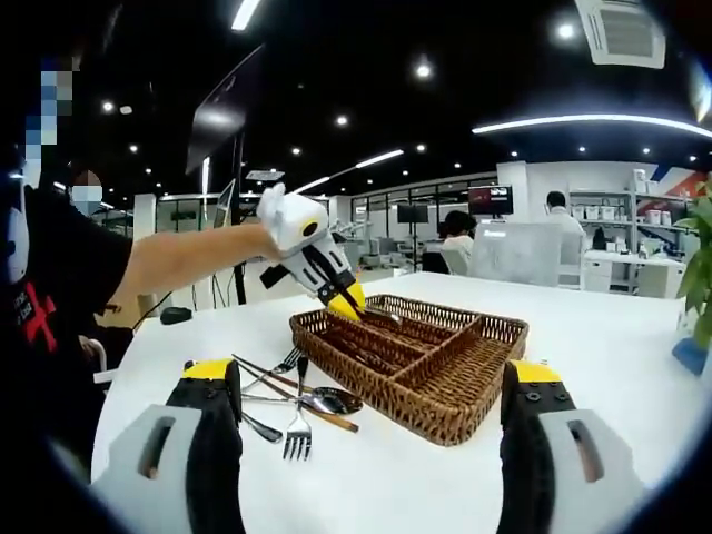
> How far from the spot at (295, 159) is the basket seen at (444, 428)? [cm]
About 533.8 centimetres.
> Estimate the distance from the camera to the basket seen at (444, 428). [cm]
About 16.6 centimetres.
> What's the camera depth reading for the spot at (181, 372)? [cm]
About 25.7 centimetres.
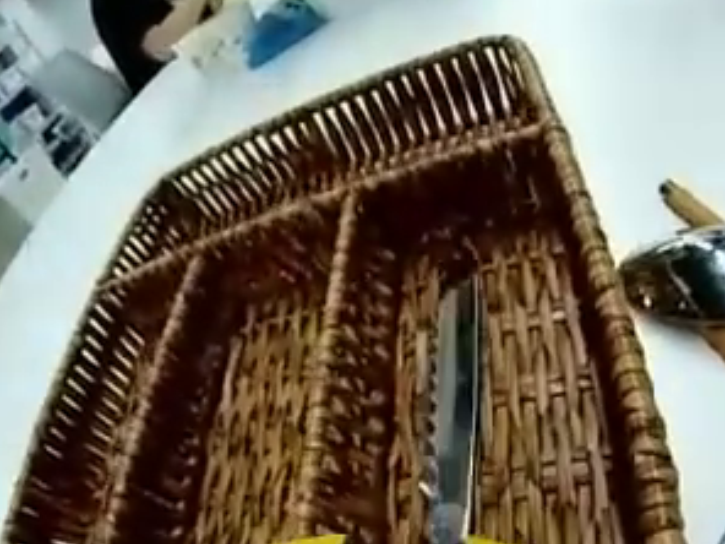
> How far from the spoon seen at (711, 278) is the wicker tray seen at (258, 388)? [cm]
About 18.1 centimetres.
> Estimate the distance from the camera to the wicker tray seen at (258, 388). [cm]
About 21.6 centimetres.
> What's the camera depth reading for the spoon seen at (711, 278)? [cm]
About 14.0 centimetres.
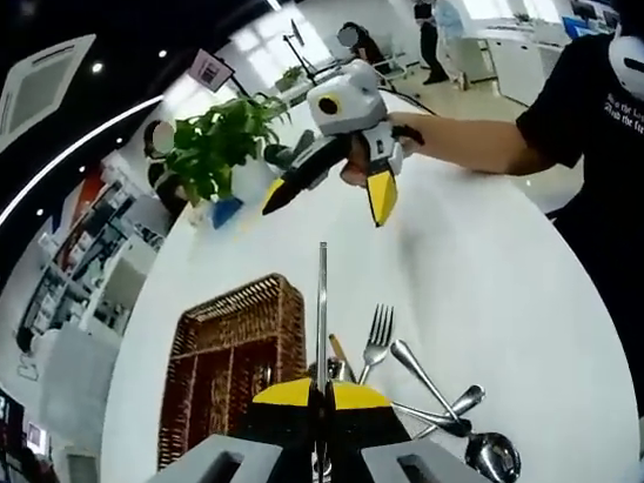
> How far from the potted plant seen at (215, 148) is the fork seen at (376, 343)? [cm]
About 53.8 centimetres.
> Estimate the distance from the camera to the potted plant seen at (215, 148). [cm]
About 52.9 centimetres.
> What's the camera depth reading for the small sign seen at (210, 71)? [cm]
About 141.9 centimetres.
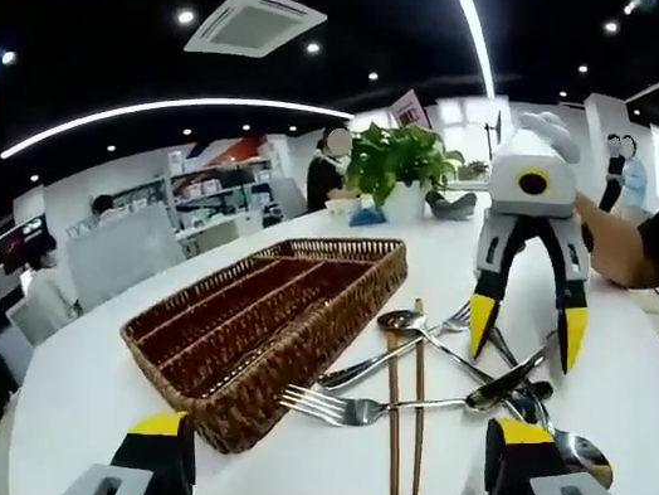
> How far from the wicker tray seen at (265, 324) is the fork seen at (341, 406)? [cm]
About 13.3 centimetres.
> Estimate the distance from the camera to the spot at (171, 331). [cm]
About 25.2 centimetres.
> What's the camera depth reading for the spot at (243, 93)? [cm]
About 343.7 centimetres.
